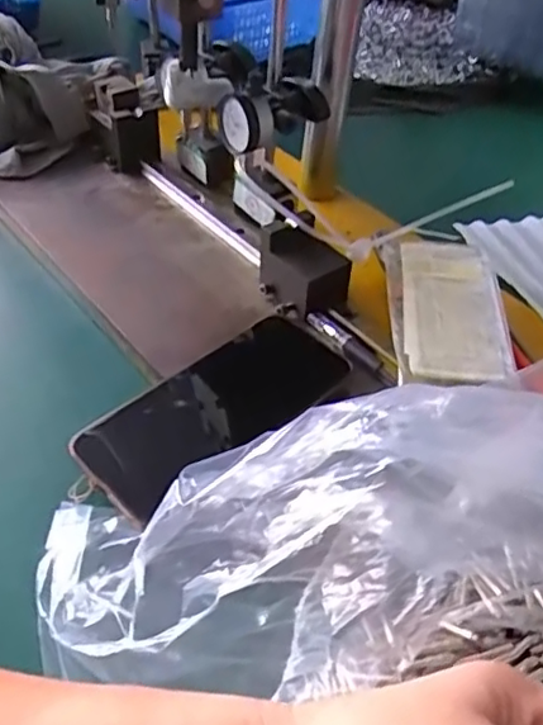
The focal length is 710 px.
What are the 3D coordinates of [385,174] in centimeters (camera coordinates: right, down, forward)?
(12.3, -20.3, 75.6)

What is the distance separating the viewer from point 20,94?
0.60 meters

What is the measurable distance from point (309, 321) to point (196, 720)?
0.926 feet

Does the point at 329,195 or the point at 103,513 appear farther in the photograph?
the point at 329,195

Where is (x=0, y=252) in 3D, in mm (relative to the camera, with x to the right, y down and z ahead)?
(-217, -88, 572)

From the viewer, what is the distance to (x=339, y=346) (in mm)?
457

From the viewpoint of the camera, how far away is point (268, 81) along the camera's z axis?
490 mm

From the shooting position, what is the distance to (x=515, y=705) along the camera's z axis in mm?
241

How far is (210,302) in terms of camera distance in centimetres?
48.3

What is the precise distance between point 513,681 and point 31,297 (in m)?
0.41

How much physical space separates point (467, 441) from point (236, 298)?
195 millimetres

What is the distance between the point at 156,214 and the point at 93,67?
209mm

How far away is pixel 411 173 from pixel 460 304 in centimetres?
35.2

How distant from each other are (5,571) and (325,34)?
405mm

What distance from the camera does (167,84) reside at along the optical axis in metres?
0.46

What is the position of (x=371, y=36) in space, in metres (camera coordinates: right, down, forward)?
(0.119, -0.389, 0.832)

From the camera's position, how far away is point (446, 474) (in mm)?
364

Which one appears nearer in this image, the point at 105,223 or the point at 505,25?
the point at 105,223

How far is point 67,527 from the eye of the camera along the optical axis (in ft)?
1.22

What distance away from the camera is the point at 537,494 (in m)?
0.37

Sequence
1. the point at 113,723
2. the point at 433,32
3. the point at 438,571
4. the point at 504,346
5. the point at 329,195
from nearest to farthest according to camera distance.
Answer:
the point at 113,723 < the point at 438,571 < the point at 504,346 < the point at 329,195 < the point at 433,32

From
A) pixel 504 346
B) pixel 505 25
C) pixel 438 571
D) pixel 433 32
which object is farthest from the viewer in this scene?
pixel 433 32

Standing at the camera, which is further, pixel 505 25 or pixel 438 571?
pixel 505 25
